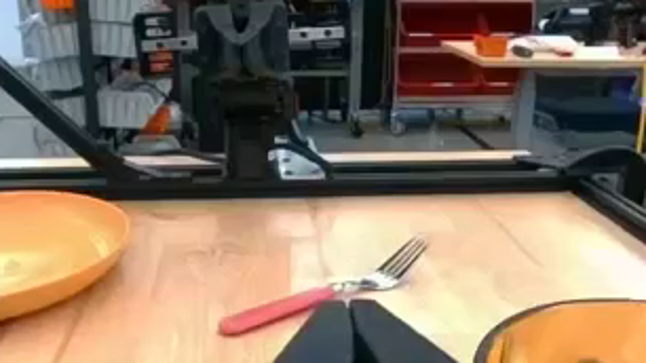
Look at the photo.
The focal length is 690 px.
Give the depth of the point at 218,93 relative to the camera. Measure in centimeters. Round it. 71 cm
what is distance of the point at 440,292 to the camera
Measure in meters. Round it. 0.53 m
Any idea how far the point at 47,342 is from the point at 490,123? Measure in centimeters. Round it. 434 cm
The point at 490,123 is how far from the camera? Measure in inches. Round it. 180 in
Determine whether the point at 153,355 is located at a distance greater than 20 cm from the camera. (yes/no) yes
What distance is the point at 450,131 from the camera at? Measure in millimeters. 4318 mm
